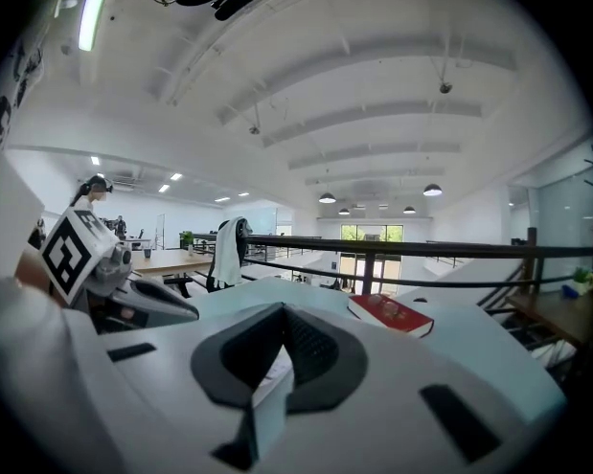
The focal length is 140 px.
<question>Is the spot at pixel <196, 161> nearer than 100 cm to the camera or not? Answer yes or no.</question>
<answer>No</answer>
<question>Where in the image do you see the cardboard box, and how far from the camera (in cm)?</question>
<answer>I don't see a cardboard box.</answer>
<question>What is the depth value of the spot at pixel <307, 123>?</question>
<answer>It's 306 cm away.</answer>
<question>Camera distance of the red book?</question>
<answer>38 cm from the camera.</answer>
